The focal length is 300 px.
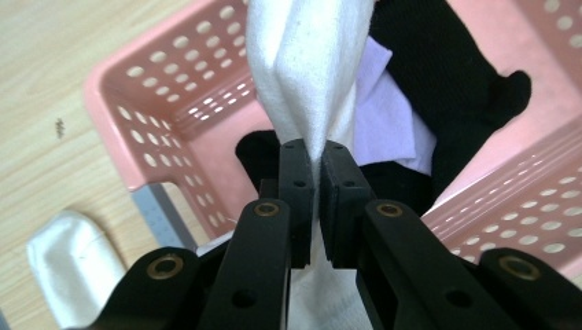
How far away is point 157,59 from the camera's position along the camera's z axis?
0.169 metres

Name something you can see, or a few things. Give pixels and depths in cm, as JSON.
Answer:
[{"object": "white sock", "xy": [309, 88], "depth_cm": 10.0}]

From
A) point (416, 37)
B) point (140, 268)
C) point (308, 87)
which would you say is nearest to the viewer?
point (140, 268)

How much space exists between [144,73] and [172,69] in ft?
0.055

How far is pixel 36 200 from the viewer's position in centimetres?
23.6

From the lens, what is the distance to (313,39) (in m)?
0.098

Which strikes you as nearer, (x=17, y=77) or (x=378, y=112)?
(x=378, y=112)

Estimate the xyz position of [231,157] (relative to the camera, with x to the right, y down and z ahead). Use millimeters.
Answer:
(-46, -6, 228)

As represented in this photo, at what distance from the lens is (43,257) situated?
20.8cm

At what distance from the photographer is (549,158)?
22.0 centimetres

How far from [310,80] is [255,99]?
0.136m

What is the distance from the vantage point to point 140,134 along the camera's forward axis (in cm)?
16.8

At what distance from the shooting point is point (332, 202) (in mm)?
84

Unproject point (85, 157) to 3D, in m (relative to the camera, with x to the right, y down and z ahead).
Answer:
(-0.164, -0.006, 0.236)

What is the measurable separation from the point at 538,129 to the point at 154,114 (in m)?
0.279

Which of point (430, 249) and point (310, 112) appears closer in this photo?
point (430, 249)

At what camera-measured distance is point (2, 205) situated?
23.7 cm
